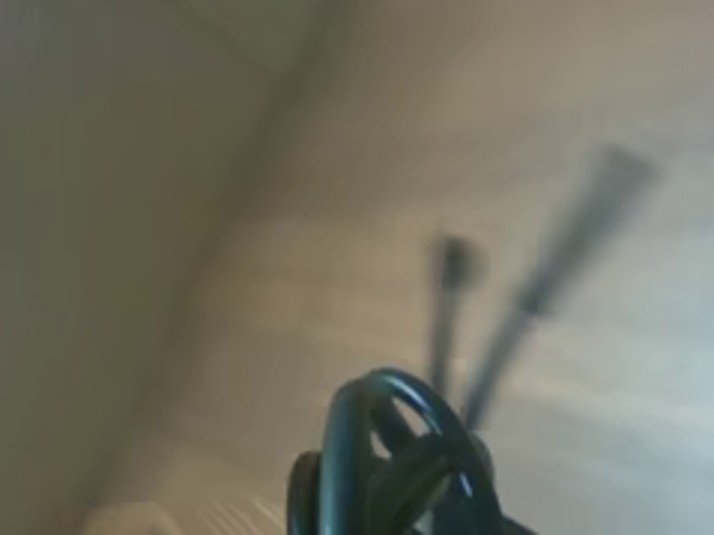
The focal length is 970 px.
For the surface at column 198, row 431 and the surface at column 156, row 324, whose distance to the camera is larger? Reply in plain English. Of the surface at column 198, row 431 and the surface at column 156, row 324, the one farther from the camera is the surface at column 156, row 324.
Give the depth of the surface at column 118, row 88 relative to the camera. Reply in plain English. The distance between the lens and the surface at column 118, row 88 is 93.8 cm.
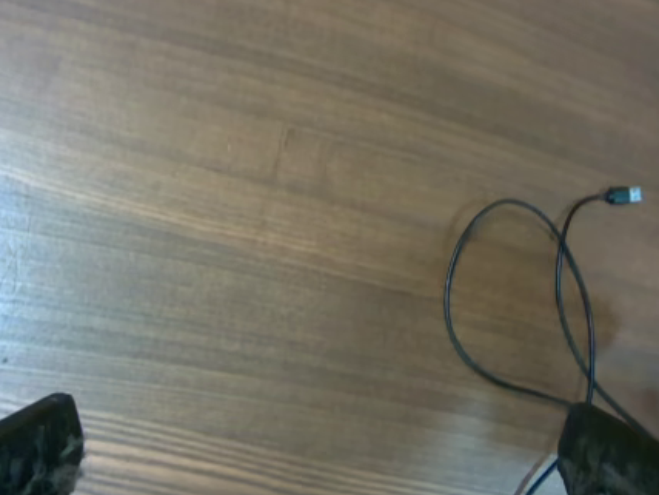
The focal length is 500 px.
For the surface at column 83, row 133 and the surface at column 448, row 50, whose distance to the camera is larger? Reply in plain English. Of the surface at column 83, row 133 and the surface at column 448, row 50, the one farther from the camera is the surface at column 448, row 50.
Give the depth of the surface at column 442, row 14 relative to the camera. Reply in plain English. The distance between the lens and the surface at column 442, row 14 is 45.6 cm.
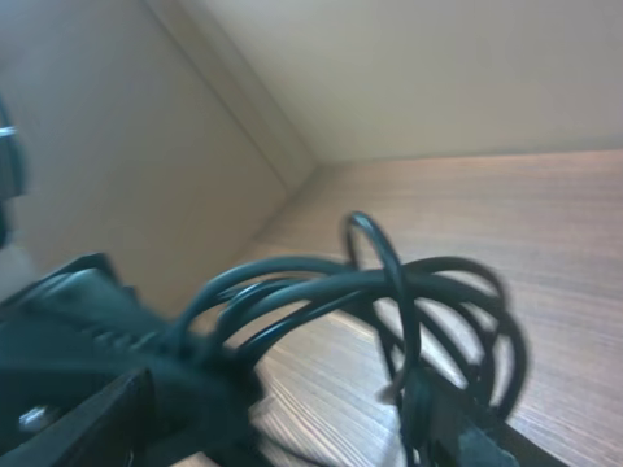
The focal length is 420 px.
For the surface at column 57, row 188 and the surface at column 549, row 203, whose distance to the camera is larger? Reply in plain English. Of the surface at column 57, row 188 and the surface at column 549, row 203, the one farther from the camera is the surface at column 57, row 188.
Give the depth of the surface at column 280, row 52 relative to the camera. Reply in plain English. The distance between the lens and the surface at column 280, row 52 is 87.4 cm.
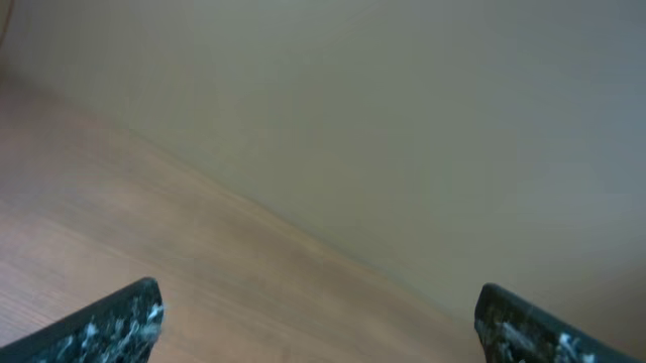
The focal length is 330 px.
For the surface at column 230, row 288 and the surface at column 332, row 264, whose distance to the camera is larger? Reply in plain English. Of the surface at column 230, row 288 and the surface at column 332, row 264, the one farther from the camera is the surface at column 332, row 264.
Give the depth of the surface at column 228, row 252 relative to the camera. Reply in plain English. The distance between the lens and the surface at column 228, row 252 is 49.2 cm.
